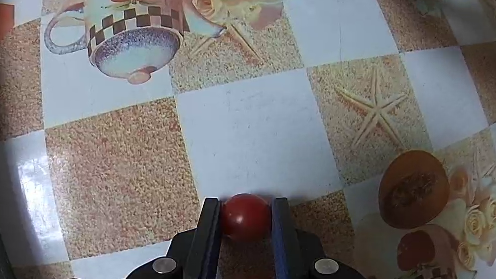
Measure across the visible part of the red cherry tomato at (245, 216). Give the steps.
Physical size ≈ 1.9 cm
Edge pixels: (245, 193), (245, 241)
Size in the image = 241 − 193 = 48 px
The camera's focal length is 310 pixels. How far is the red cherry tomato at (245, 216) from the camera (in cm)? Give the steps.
Distance from the camera = focal length × physical size ÷ size in the image = 310 × 1.9 ÷ 48 = 12.3 cm
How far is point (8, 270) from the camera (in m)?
0.10
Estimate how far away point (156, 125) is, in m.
0.13
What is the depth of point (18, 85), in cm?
12.3
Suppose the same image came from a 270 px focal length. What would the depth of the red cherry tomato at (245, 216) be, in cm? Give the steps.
Distance from the camera = focal length × physical size ÷ size in the image = 270 × 1.9 ÷ 48 = 10.7 cm
